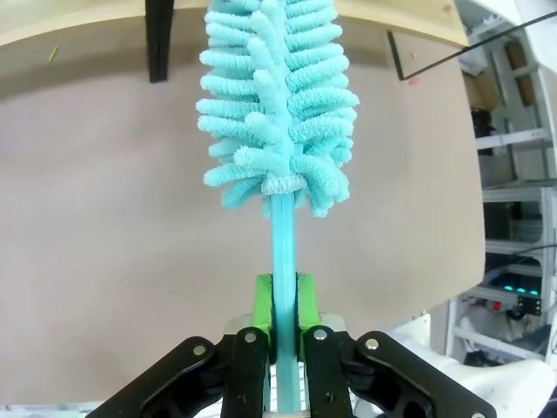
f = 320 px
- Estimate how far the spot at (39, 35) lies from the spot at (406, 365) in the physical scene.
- About 0.331m, straight-line.
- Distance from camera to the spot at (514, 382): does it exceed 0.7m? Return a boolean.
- False
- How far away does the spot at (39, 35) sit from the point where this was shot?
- 0.181m.
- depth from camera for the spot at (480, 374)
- Its depth is about 0.445m.
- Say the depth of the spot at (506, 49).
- 2.098m, roughly.
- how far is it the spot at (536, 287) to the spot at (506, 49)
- 2.123m
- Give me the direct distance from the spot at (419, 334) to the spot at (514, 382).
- Best guess: 0.299m.
